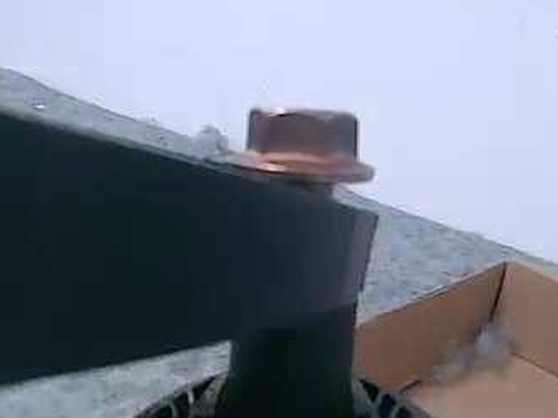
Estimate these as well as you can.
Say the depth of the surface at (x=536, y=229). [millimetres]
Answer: 447 millimetres
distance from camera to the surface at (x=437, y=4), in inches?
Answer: 17.8 inches
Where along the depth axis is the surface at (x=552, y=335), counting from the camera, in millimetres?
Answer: 314 millimetres
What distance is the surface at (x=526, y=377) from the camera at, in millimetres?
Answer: 314 millimetres
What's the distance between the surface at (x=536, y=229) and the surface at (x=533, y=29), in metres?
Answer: 0.115 metres
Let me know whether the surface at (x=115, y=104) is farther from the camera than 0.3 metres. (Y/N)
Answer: Y
